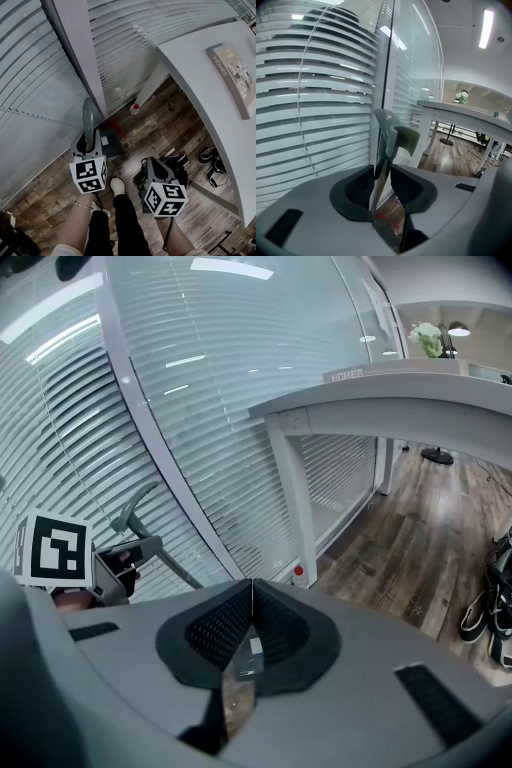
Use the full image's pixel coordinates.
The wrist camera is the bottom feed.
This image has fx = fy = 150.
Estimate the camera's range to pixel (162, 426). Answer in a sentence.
Pixel (162, 426) sits about 23.4cm away.
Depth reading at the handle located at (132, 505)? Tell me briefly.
Depth: 17.5cm.
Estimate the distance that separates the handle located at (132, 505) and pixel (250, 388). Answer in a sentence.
It's about 34.2cm.
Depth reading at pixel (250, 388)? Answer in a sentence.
Pixel (250, 388) sits about 29.2cm away.
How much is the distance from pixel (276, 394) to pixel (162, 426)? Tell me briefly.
About 28.6cm.
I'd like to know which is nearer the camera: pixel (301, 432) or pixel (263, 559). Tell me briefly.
pixel (301, 432)
